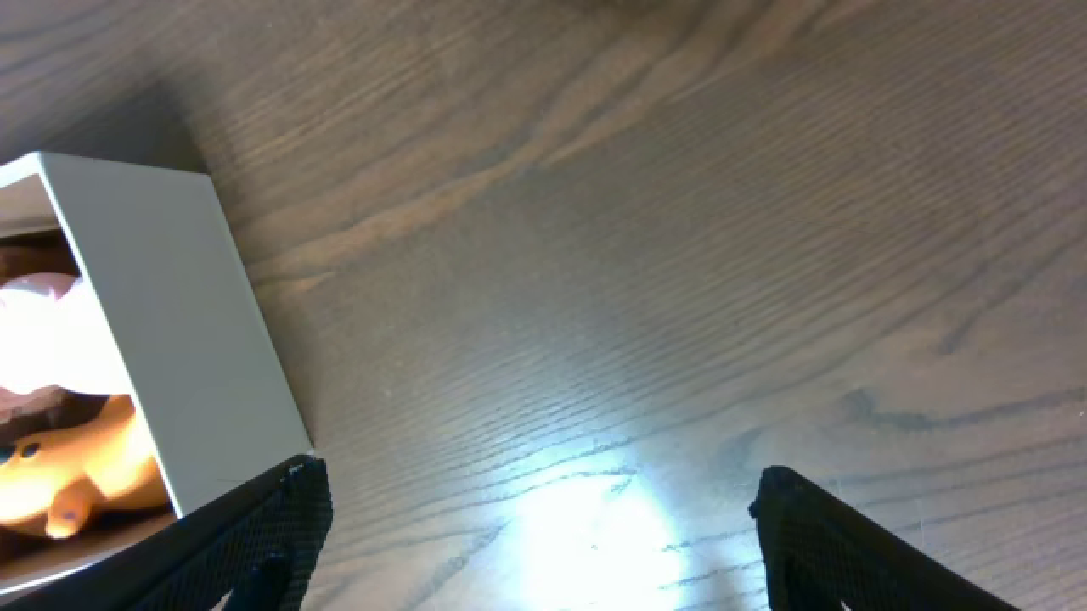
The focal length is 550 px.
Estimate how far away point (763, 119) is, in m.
0.283
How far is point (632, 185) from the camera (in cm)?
29.8
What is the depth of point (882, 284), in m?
0.284
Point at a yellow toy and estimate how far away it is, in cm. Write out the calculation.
Pixel: (80, 469)
Edge pixels: (58, 429), (88, 520)
Size in pixels = √((88 - 58)² + (520 - 429)²) = 96 px
Physical size ≈ 5.4 cm
Depth = focal length · physical size / size in pixels = 550 · 5.4 / 96 = 30.9 cm
